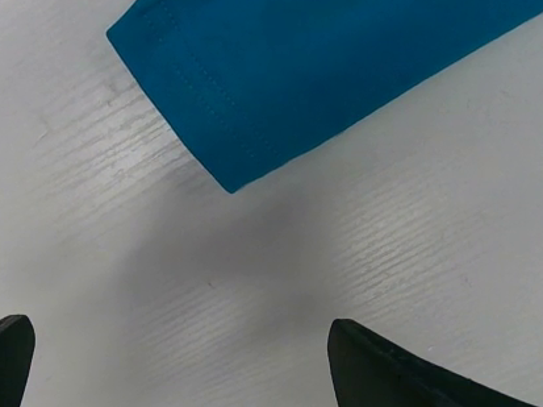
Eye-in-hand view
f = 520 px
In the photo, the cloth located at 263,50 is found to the right of the gripper.
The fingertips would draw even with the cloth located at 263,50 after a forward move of 7.8 cm.
